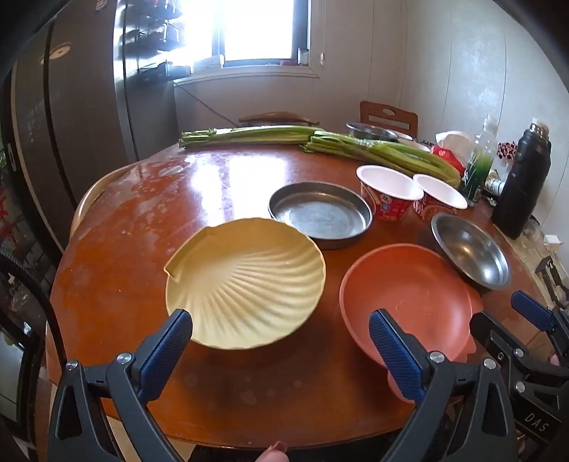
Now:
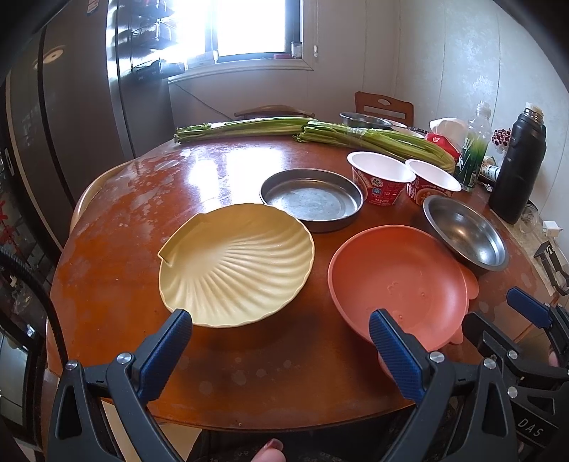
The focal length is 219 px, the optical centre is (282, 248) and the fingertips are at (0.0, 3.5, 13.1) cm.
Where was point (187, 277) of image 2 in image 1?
[194, 294]
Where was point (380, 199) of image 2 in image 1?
[388, 215]
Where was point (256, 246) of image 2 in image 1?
[266, 262]
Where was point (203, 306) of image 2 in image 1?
[212, 324]
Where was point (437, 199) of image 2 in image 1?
[444, 216]
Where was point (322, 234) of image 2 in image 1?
[331, 251]
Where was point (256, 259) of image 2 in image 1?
[265, 276]
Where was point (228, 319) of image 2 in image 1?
[238, 339]
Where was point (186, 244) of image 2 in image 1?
[193, 258]
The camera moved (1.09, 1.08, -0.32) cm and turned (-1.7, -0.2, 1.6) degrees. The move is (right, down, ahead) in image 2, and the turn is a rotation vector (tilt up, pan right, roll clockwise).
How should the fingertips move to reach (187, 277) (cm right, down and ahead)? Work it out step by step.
In image 1: (194, 294)
Lens distortion: small
With the camera's turn undone = (194, 294) rotated by (1.7, 0.2, -1.6) degrees = (197, 290)
Disparity in y = 290 − 277 = 13 px
Pixels from centre = 290 − 248 = 42 px
Depth = (focal length × move down − pixels from centre × move ahead) ÷ disparity = (219 × 1.08 − 42 × (-0.32)) ÷ 13 = (236.52 − (-13.44)) ÷ 13 = 249.96 ÷ 13 = 19.2 cm
Right of the camera ≈ -9.0 cm
Down from the camera ≈ 2.8 cm
From the fingertips = (right, down, depth) − fingertips = (-9.0, 2.8, 19.2) − (0.0, 3.5, 13.1) = (-9.0, -0.7, 6.1) cm
Between the fingers? no
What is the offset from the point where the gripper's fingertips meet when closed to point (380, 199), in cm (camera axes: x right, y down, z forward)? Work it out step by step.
In image 1: (388, 215)
Lens distortion: small
With the camera's turn undone = (388, 215) rotated by (1.7, 0.2, -1.6) degrees = (388, 205)
Disparity in x = 388 − 380 = 8 px, too small to triangulate
Depth by eye ≈ 28.6 cm
Right of the camera ≈ 14.1 cm
Down from the camera ≈ -7.0 cm
From the fingertips = (right, down, depth) − fingertips = (14.1, -7.0, 28.6) − (0.0, 3.5, 13.1) = (14.1, -10.5, 15.5) cm
Between the fingers? no
